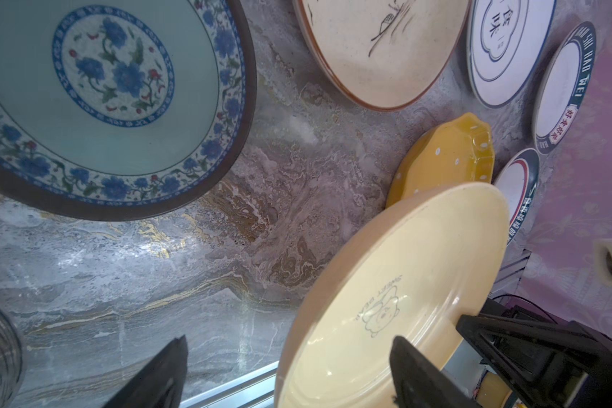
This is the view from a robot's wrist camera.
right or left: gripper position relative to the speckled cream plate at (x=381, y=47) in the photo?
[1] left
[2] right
1
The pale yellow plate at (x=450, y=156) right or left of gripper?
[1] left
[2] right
2
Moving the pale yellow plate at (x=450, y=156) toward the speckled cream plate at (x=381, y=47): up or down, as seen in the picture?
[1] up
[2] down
1
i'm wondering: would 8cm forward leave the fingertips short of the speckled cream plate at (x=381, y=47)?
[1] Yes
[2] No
1
